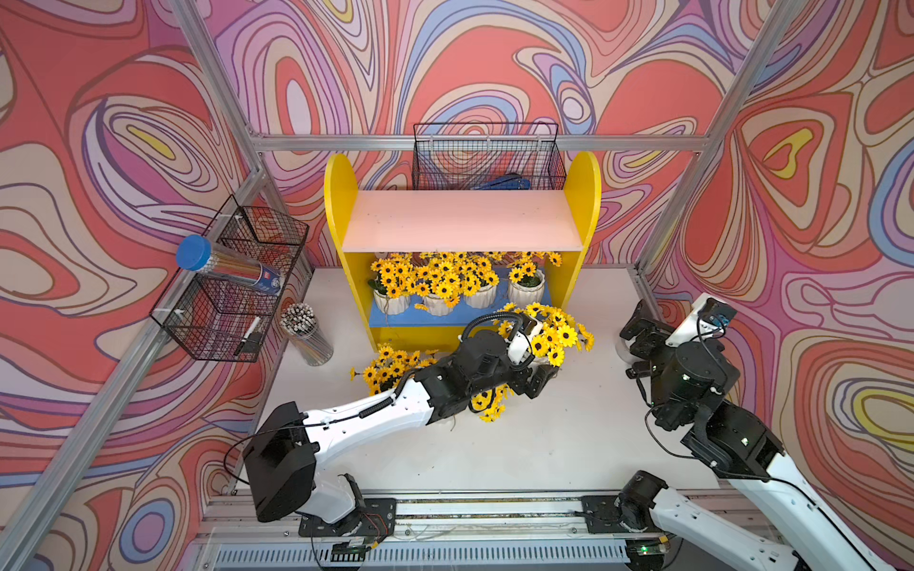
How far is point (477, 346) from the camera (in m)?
0.551
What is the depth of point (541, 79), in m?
0.832
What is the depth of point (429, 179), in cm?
101.8
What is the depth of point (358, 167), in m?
0.983
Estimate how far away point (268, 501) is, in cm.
41.8
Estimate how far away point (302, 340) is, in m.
0.889
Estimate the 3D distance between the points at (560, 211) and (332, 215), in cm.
47.8
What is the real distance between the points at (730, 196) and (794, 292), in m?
0.286
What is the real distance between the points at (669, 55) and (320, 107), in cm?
82.4
